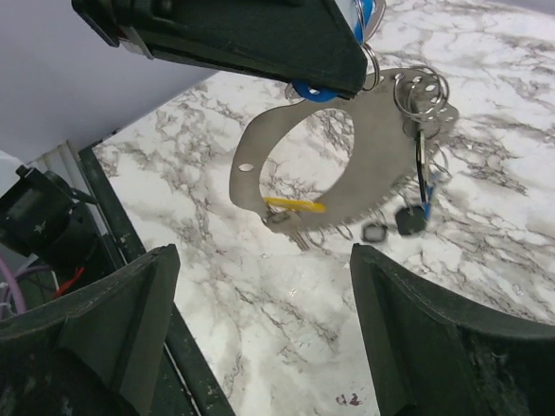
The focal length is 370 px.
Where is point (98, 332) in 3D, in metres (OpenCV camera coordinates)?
(-0.044, 0.031, 0.092)

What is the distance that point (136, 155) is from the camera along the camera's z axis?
0.616m

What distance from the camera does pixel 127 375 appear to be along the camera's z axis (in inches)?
4.22

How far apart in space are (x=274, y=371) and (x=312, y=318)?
0.205 ft

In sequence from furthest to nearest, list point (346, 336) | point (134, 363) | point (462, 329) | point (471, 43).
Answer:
1. point (471, 43)
2. point (346, 336)
3. point (134, 363)
4. point (462, 329)

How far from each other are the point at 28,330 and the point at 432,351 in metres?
0.082

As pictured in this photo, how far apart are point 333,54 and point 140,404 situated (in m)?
0.134

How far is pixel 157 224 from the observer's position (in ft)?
1.666

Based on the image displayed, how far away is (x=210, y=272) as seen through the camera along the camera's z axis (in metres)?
0.438

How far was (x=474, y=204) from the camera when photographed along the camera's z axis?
1.344ft

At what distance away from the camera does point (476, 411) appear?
0.065m

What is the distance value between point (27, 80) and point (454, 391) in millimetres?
732

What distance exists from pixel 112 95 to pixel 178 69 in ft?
0.450

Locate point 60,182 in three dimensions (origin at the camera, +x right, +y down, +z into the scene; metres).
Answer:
(-0.252, -0.029, 0.427)

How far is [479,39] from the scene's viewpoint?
0.588 m

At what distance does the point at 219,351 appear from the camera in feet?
1.237

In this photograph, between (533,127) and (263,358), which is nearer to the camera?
(263,358)

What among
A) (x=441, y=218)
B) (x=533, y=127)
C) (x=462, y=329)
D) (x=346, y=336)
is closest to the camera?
(x=462, y=329)

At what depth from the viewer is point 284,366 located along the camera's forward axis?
35.3 centimetres

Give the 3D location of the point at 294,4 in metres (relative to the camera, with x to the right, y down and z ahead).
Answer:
(0.006, -0.069, 0.124)

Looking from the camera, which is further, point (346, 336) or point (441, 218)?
point (441, 218)

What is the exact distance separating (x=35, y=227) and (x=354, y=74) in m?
0.407

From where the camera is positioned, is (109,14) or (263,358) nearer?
(109,14)
